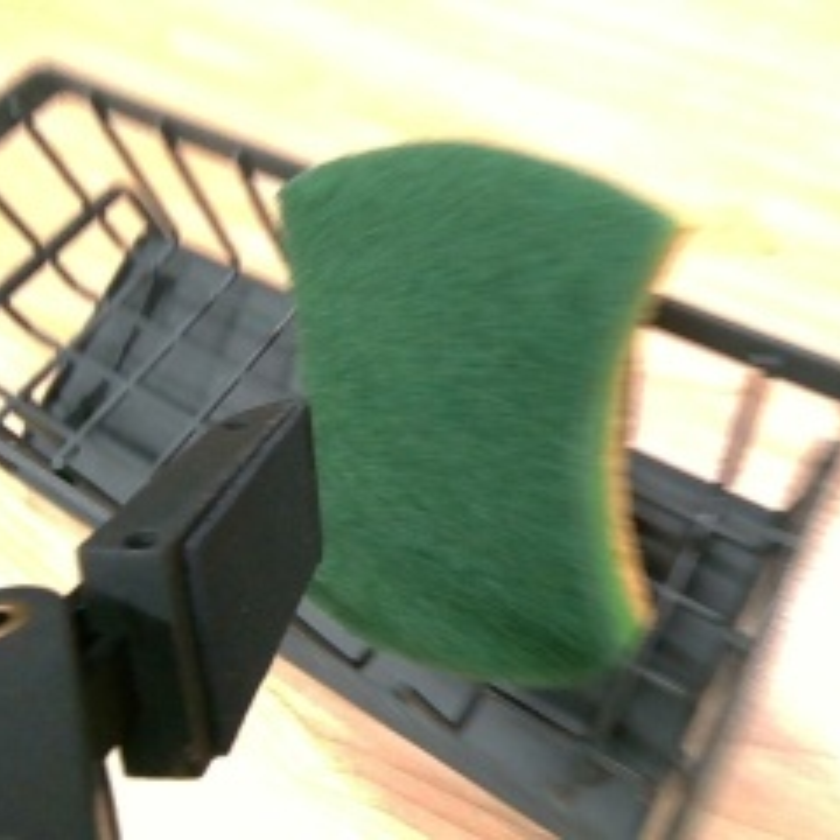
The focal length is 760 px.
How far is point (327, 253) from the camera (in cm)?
14.3
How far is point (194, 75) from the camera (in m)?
0.362
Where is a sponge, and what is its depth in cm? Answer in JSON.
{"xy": [477, 257], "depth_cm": 13.2}
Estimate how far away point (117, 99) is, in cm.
20.0
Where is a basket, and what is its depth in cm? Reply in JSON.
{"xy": [113, 306], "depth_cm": 23.8}
